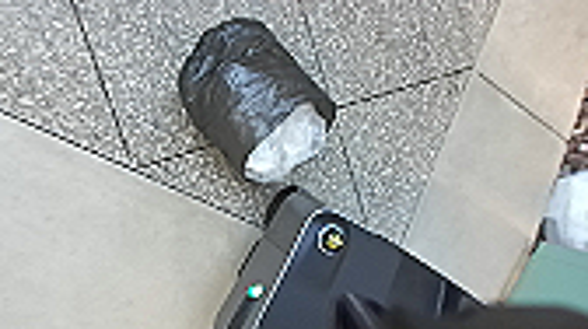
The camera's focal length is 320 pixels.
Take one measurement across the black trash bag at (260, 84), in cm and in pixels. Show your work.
True span ≈ 27.6 cm
Endpoints: (204, 135), (293, 56)
Span in pixels = √((293 - 204)² + (135 - 56)²) = 119 px
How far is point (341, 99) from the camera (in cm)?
89.9
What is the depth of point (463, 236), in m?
1.033
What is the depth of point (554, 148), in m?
1.181
